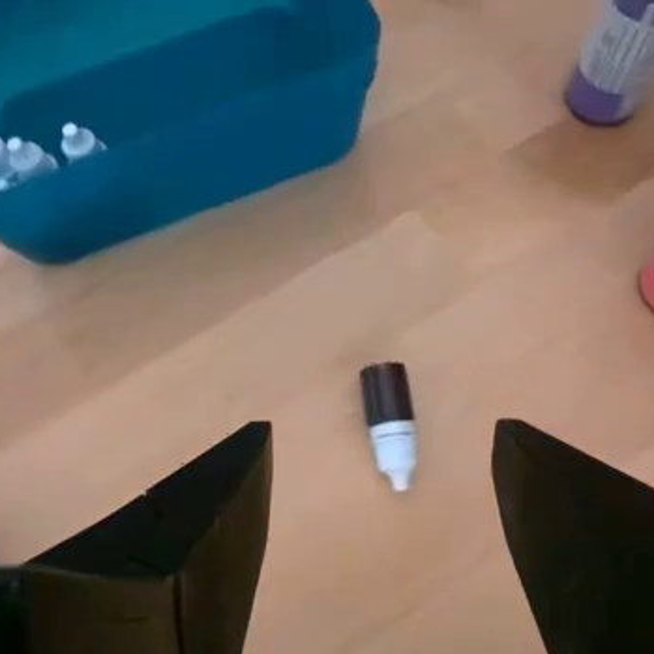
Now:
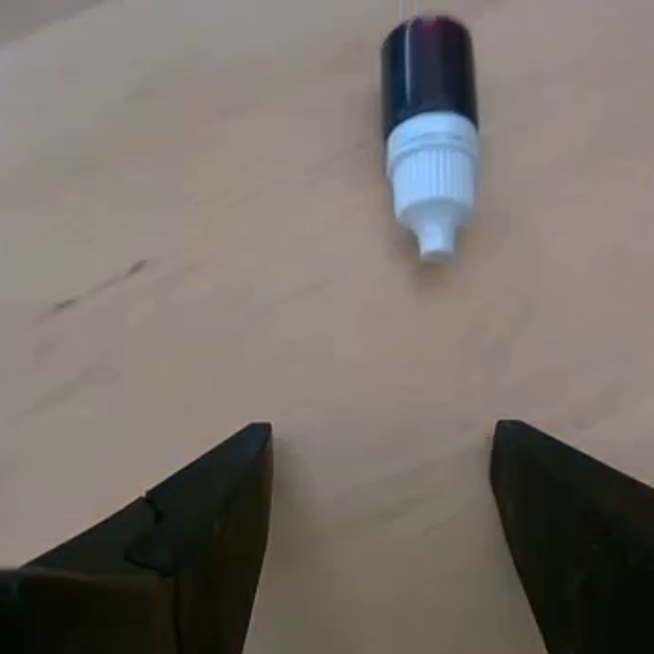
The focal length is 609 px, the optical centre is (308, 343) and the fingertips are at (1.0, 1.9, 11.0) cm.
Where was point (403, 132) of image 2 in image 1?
[379, 431]
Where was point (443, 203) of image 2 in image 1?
[402, 468]
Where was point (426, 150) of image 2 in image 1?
[391, 441]
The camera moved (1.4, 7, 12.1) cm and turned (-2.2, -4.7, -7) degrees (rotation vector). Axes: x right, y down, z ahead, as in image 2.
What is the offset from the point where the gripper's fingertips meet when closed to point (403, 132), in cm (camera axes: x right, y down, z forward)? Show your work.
Match in image 1: (379, 431)
Lens distortion: small
Without the rotation = (379, 431) rotated by (2.2, 4.7, 7) degrees = (420, 419)
Parallax in y = 419 - 132 = 287 px
Pixels from centre = 419 - 343 = 76 px
Depth = (focal length * move down - pixels from centre * move ahead) / parallax = (609 * 7 - 76 * 12.1) / 287 = (4263 - 919.6) / 287 = 3343.4 / 287 = 11.6 cm
Right of the camera = (x - centre x) * depth / focal length = (403 - 308) * 11.6 / 609 = 1.8 cm
Down from the camera = (y - centre y) * depth / focal length = (132 - 343) * 11.6 / 609 = -4.0 cm
Offset = (right, down, depth) - fingertips = (1.8, -4.0, 11.6) - (1.0, 1.9, 11.0) = (0.8, -5.9, 0.6) cm
Is that point where the fingertips would close? no
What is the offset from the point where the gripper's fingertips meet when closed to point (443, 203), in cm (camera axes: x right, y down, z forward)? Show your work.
Match in image 1: (402, 468)
Lens distortion: small
Without the rotation = (402, 468) rotated by (2.2, 4.7, 7) degrees = (438, 459)
Parallax in y = 459 - 203 = 256 px
Pixels from centre = 459 - 343 = 116 px
Depth = (focal length * move down - pixels from centre * move ahead) / parallax = (609 * 7 - 116 * 12.1) / 256 = (4263 - 1403.6) / 256 = 2859.4 / 256 = 11.2 cm
Right of the camera = (x - centre x) * depth / focal length = (443 - 308) * 11.2 / 609 = 2.5 cm
Down from the camera = (y - centre y) * depth / focal length = (203 - 343) * 11.2 / 609 = -2.6 cm
Offset = (right, down, depth) - fingertips = (2.5, -2.6, 11.2) - (1.0, 1.9, 11.0) = (1.5, -4.5, 0.2) cm
Is that point where the fingertips would close? no
